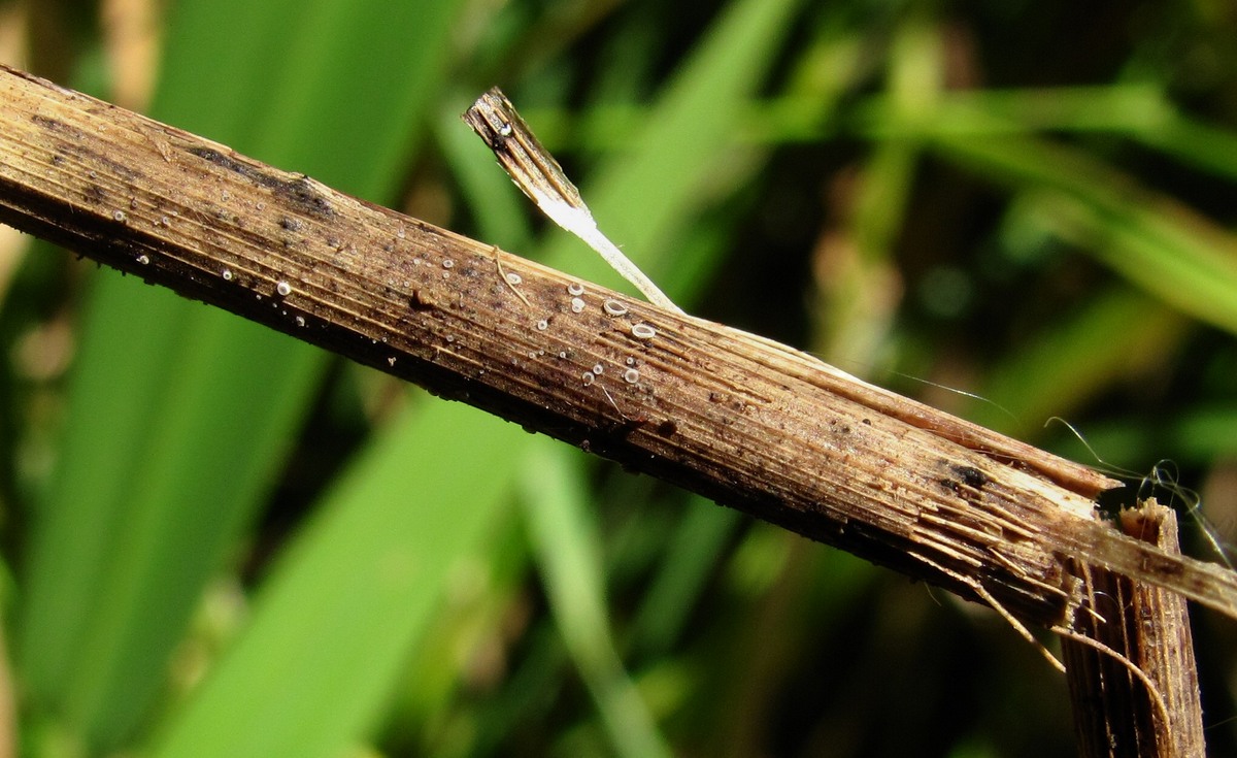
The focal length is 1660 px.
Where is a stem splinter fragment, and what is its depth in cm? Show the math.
Pixel: (549, 184)
Edge pixels: (475, 102), (675, 312)
Apparent size = √((675 − 475)² + (312 − 102)²) = 290 px
Actual size ≈ 1.7 cm
Distance = focal length × actual size ÷ apparent size = 1660 × 1.7 ÷ 290 = 9.7 cm
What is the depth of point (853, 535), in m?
0.084
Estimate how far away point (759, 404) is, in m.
0.086
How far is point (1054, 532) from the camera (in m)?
0.085
